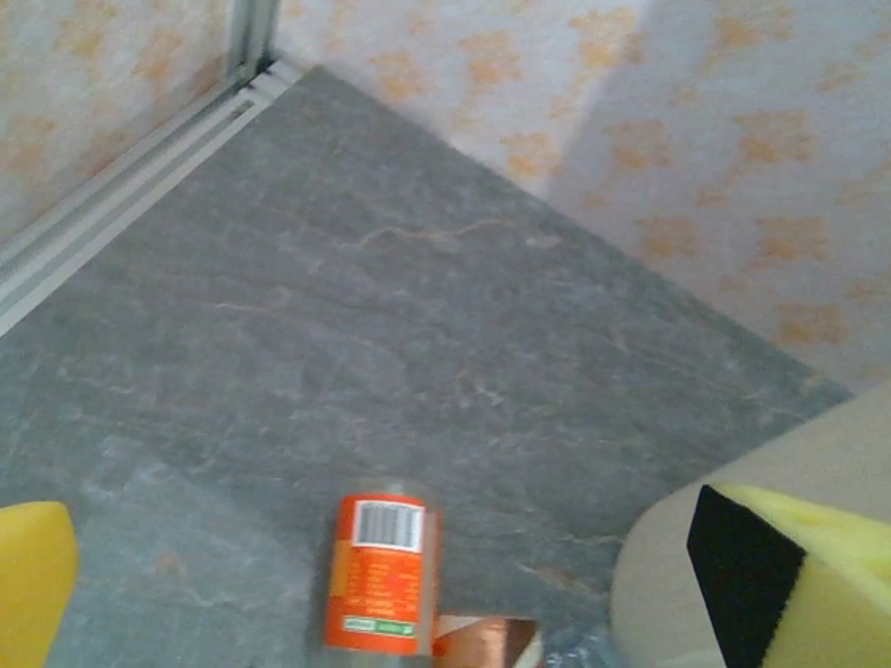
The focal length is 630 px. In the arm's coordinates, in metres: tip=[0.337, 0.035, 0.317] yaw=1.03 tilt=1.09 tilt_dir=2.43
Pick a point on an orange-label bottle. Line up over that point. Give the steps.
Orange-label bottle: pixel (377, 600)
Where the gripper would land: (209, 662)
Offset right in the image ~ 0.076 m
Offset up in the image ~ 0.026 m
Image right, in the arm's axes = (cos(yaw), sin(yaw)) = (cos(1.03), sin(1.03)) = (0.515, 0.857)
Image up, in the arm's axes = (-sin(yaw), cos(yaw)) = (-0.857, 0.515)
Move = offset right * image right + offset up * image up = 0.076 * (0.515, 0.857) + 0.026 * (-0.857, 0.515) = (0.017, 0.079) m
New position = tip + move = (0.337, 0.035) + (0.017, 0.079) = (0.354, 0.114) m
Distance to move = sqrt(0.017**2 + 0.079**2) = 0.081 m
Already lined up (within 0.02 m)? 0.081 >= 0.02, so no
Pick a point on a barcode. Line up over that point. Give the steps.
Barcode: pixel (385, 524)
Where the gripper would land: (209, 662)
Offset right in the image ~ 0.078 m
Offset up in the image ~ 0.062 m
Image right, in the arm's axes = (cos(yaw), sin(yaw)) = (cos(1.03), sin(1.03)) = (0.515, 0.857)
Image up, in the arm's axes = (-sin(yaw), cos(yaw)) = (-0.857, 0.515)
Move = offset right * image right + offset up * image up = 0.078 * (0.515, 0.857) + 0.062 * (-0.857, 0.515) = (-0.013, 0.099) m
New position = tip + move = (0.337, 0.035) + (-0.013, 0.099) = (0.324, 0.134) m
Distance to move = sqrt((-0.013)**2 + 0.099**2) = 0.100 m
Already lined up (within 0.02 m)? 0.100 >= 0.02, so no
